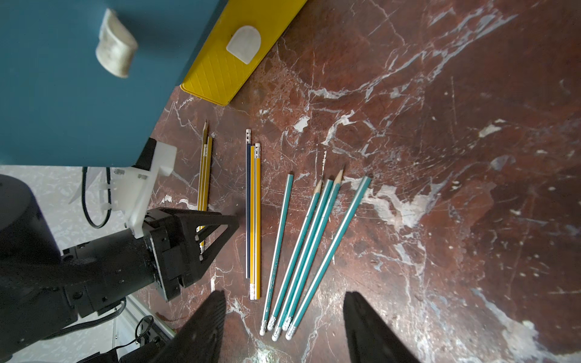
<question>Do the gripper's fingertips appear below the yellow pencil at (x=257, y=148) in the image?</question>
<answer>yes</answer>
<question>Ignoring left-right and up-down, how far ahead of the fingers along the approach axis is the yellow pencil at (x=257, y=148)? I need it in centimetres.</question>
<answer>19.9</answer>
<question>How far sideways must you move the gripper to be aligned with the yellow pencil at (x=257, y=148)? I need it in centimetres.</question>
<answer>3.7 to the left</answer>
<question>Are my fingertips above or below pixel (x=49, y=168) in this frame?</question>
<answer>below</answer>
